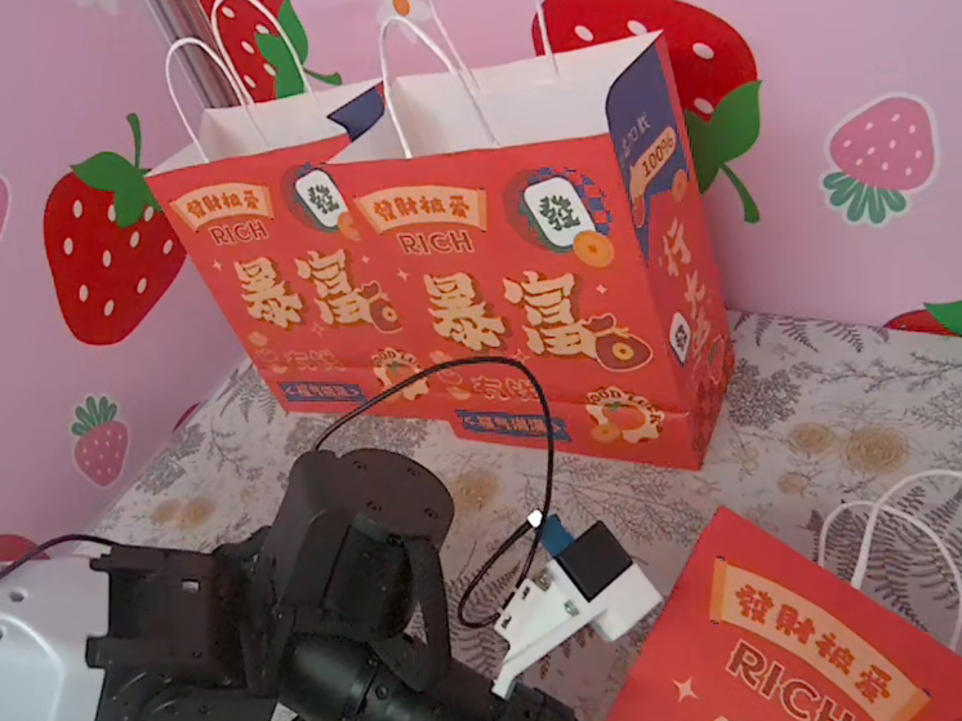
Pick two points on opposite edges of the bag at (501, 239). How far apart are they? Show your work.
Actual size: about 24.9 cm
Endpoints: (358, 230), (711, 254)
Size in pixels = sqrt((711 - 358)^2 + (254 - 230)^2) = 354 px
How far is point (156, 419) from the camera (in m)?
0.988
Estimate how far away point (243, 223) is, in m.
0.727
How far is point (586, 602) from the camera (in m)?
0.415
